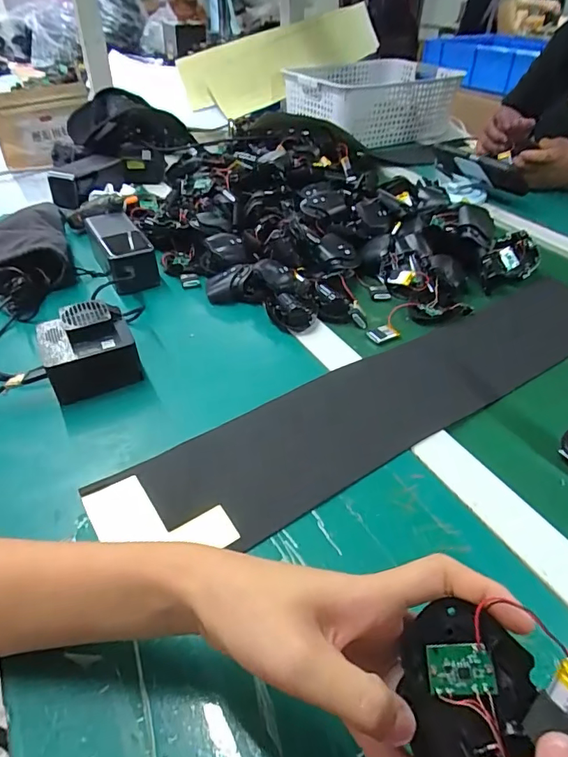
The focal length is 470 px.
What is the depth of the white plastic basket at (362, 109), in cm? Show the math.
Endpoints: (285, 102), (459, 88)
Physical size ~ 40.5 cm
Apparent size = sqrt((459 - 285)**2 + (102 - 88)**2) = 175 px
Distance = focal length * physical size / apparent size = 470 * 40.5 / 175 = 108.8 cm
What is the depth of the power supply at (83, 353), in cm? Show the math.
Endpoints: (69, 305), (100, 395)
Physical size ~ 8.9 cm
Apparent size = sqrt((100 - 69)**2 + (395 - 305)**2) = 95 px
Distance = focal length * physical size / apparent size = 470 * 8.9 / 95 = 44.0 cm
